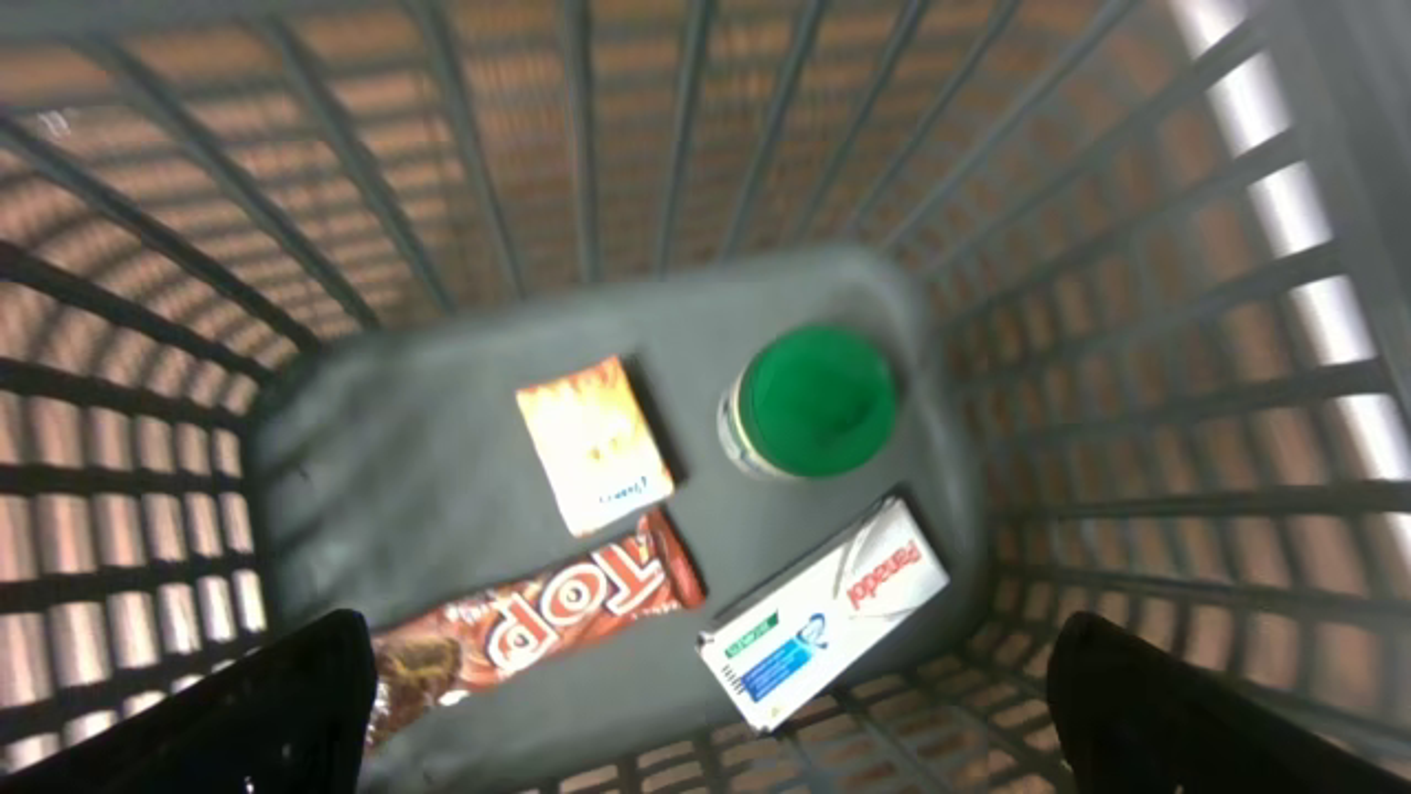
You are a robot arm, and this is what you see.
Give the 3D distance separating the white carton at pixel column 796, row 631 and the red candy bar at pixel column 453, row 651. Approximately 160 mm
What's the actual width across the white carton at pixel column 796, row 631? Approximately 53 mm
